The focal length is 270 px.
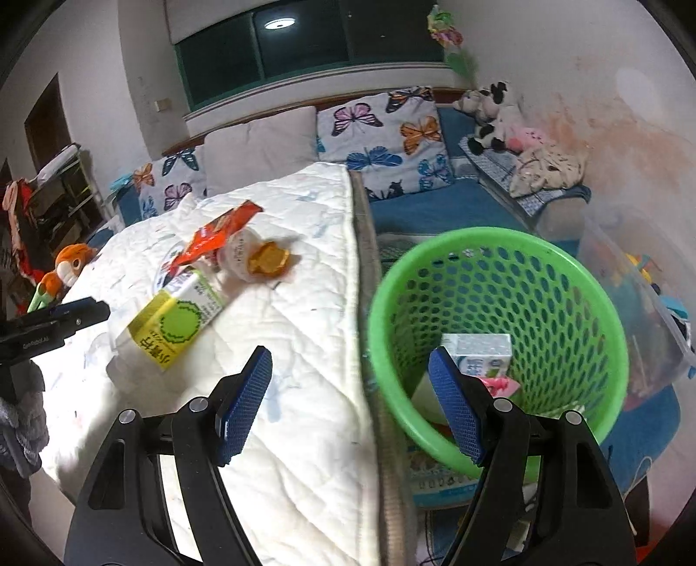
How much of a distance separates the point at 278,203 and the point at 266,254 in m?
0.20

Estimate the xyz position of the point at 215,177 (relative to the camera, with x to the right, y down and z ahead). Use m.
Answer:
(-0.656, -0.500, 1.116)

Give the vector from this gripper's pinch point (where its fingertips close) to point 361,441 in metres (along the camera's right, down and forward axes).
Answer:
(0.006, 0.069, 0.025)

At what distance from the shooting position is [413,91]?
0.95 m

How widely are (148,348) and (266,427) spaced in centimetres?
14.1

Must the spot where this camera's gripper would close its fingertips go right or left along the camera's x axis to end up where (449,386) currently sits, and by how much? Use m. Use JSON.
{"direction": "right", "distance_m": 0.036}

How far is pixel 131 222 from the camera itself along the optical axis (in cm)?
132.1

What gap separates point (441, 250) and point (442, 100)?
1.24m

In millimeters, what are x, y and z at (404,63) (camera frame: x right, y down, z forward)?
(387, -1541, 1413)

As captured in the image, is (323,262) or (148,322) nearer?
(148,322)

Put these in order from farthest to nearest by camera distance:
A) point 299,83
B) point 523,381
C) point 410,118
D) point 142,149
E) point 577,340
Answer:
point 299,83, point 142,149, point 410,118, point 523,381, point 577,340

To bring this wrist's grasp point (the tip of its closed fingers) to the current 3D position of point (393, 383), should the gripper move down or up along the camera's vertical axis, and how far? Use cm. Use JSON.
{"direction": "down", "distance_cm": 3.6}

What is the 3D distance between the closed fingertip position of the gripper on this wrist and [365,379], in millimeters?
78

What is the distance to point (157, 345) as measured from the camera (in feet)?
0.68

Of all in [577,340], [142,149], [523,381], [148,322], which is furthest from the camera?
[142,149]

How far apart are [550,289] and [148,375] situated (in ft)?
1.59

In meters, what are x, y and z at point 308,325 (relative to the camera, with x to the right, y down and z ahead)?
(-0.038, 0.040, 0.240)

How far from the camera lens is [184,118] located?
1.56 m

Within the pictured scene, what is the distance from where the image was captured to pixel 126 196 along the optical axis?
4.016 ft

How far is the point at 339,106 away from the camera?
3.253 feet

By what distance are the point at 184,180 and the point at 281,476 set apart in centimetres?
139.6

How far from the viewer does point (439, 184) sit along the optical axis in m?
1.11

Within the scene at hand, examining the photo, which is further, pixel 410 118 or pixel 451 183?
pixel 451 183

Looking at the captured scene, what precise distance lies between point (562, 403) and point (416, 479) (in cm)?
23.2

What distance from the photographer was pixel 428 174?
1085 millimetres

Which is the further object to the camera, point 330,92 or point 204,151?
point 330,92

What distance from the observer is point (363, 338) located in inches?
8.93
